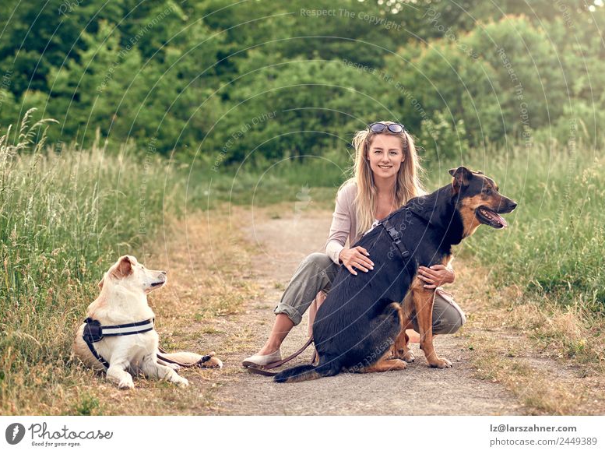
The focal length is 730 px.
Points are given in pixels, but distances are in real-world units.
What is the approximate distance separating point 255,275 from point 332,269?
12.3ft

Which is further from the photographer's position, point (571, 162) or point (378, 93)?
point (378, 93)

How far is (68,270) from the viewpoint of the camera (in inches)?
226

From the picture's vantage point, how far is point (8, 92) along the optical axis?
794 inches

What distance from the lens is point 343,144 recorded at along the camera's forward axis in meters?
19.2

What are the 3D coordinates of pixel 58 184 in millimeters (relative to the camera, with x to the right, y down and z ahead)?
(-2539, -445, 7601)

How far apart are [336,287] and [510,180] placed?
602cm

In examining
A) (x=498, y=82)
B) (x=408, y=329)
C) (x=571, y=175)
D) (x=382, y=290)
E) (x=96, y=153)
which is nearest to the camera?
(x=382, y=290)

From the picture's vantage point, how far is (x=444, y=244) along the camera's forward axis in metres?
5.04

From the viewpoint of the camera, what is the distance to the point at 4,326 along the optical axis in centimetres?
497

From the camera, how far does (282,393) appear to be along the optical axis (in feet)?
15.0

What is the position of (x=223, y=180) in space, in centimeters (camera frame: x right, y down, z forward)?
(-201, -118, 1854)

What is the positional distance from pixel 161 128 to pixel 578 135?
33.6 ft

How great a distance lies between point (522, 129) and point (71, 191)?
1350cm

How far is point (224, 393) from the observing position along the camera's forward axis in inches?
182

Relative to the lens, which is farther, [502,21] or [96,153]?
[502,21]

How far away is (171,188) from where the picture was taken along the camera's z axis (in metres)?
13.1

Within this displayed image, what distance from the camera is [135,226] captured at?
31.2ft

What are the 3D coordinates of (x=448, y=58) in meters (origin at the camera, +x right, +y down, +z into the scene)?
(3.49, -4.03, 17.49)

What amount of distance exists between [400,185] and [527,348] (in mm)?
1592

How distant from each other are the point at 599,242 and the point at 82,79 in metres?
15.9

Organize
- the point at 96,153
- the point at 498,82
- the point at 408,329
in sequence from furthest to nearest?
the point at 498,82, the point at 96,153, the point at 408,329

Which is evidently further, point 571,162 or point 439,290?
point 571,162
